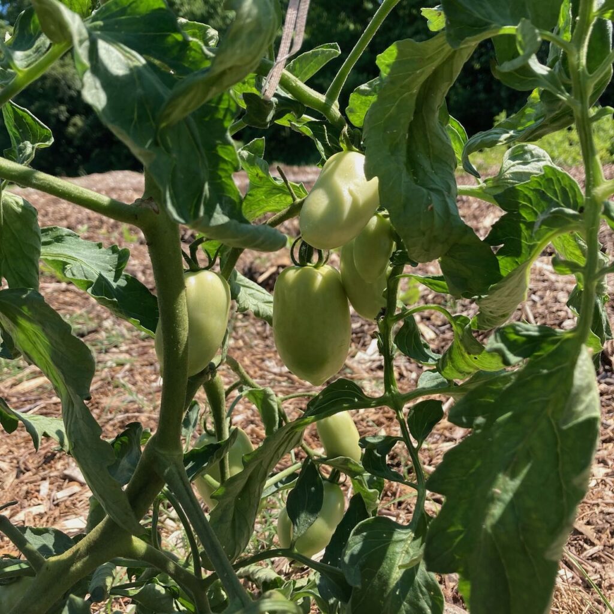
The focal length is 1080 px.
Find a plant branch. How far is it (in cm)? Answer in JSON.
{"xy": [203, 530], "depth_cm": 57.5}
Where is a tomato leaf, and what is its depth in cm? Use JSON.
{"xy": [429, 147], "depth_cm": 56.0}
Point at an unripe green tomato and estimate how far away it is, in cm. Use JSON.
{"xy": [310, 322], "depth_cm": 64.2}
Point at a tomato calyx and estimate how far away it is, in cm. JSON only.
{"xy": [308, 255], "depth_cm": 67.6}
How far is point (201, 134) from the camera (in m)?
0.48
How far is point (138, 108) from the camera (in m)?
0.46
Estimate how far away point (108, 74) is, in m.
0.46
